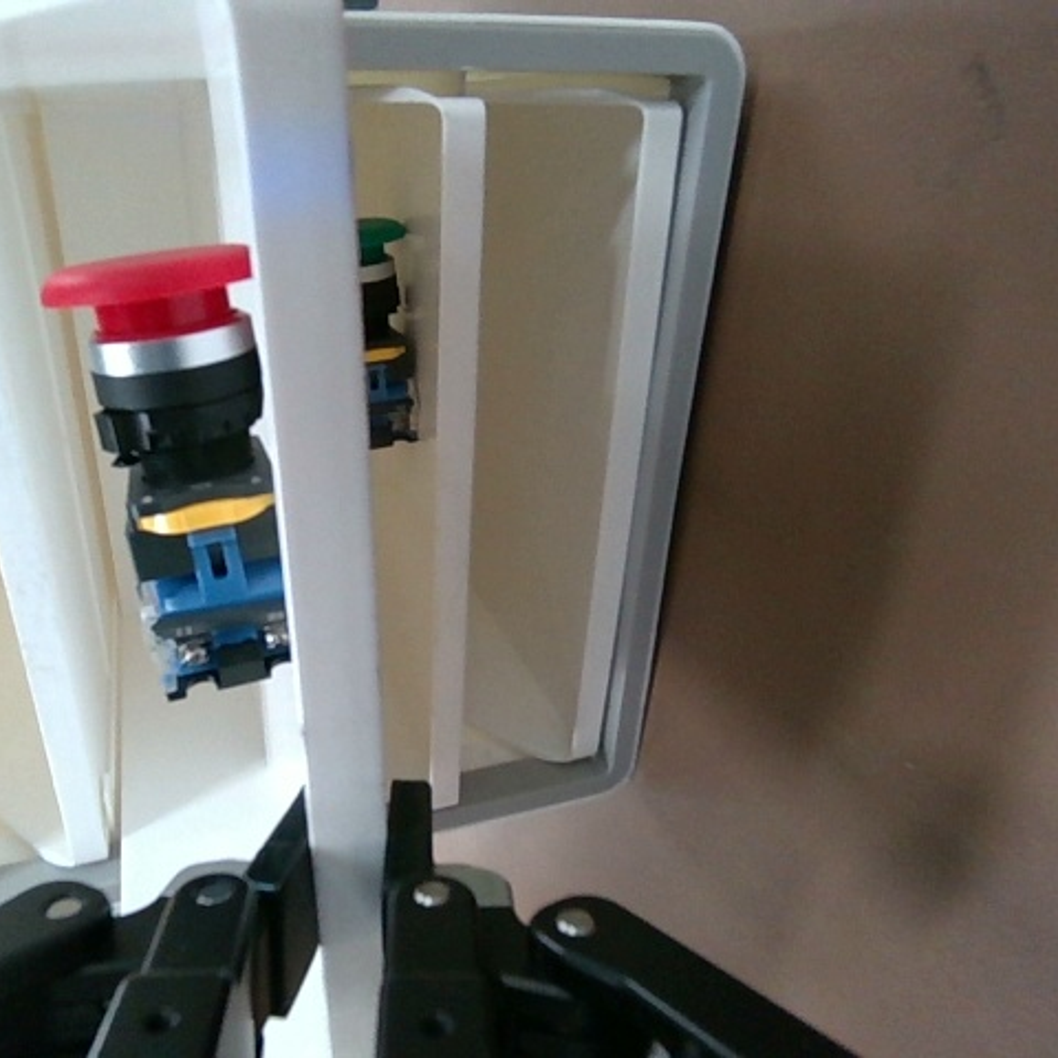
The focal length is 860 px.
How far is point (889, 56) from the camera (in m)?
0.203
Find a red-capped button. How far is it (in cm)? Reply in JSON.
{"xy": [168, 292], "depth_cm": 13.6}
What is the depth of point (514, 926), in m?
0.118
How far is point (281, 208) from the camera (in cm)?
9.9
